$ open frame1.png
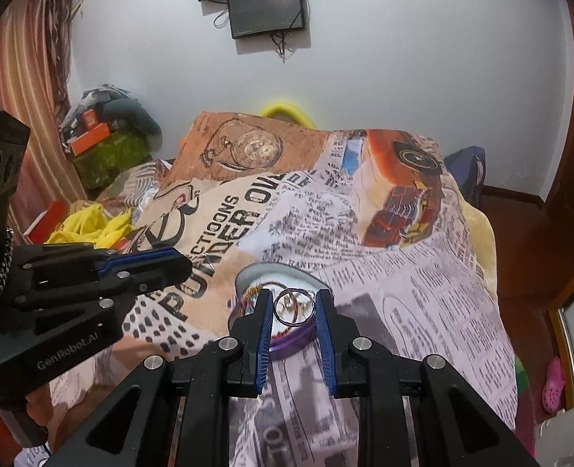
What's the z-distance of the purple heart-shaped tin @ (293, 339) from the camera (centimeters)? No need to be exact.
19

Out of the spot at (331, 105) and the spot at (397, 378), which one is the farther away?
spot at (331, 105)

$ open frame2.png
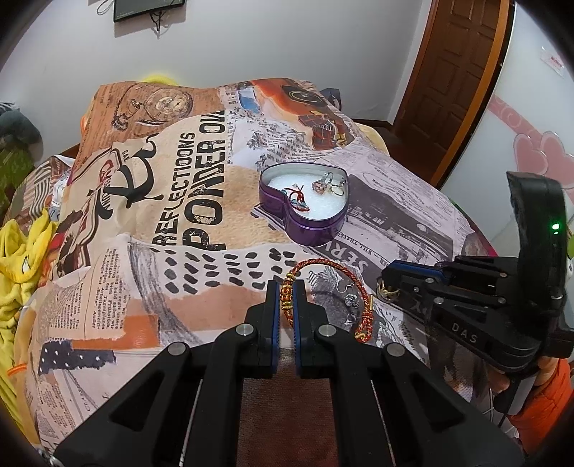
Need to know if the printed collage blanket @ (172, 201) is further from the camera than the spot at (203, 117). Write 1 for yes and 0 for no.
0

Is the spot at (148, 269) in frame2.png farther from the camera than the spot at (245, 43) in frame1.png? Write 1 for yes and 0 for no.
0

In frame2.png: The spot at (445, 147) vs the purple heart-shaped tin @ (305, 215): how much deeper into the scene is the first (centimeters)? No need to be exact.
119

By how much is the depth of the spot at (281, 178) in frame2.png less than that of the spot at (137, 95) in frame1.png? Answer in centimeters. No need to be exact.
106

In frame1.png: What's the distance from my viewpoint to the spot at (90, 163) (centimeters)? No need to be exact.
118

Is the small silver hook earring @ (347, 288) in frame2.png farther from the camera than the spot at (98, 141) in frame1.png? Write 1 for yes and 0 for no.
0

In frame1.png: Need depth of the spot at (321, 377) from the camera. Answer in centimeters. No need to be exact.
18

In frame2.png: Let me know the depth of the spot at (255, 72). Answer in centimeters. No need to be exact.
113

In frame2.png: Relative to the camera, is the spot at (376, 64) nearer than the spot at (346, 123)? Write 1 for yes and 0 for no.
0

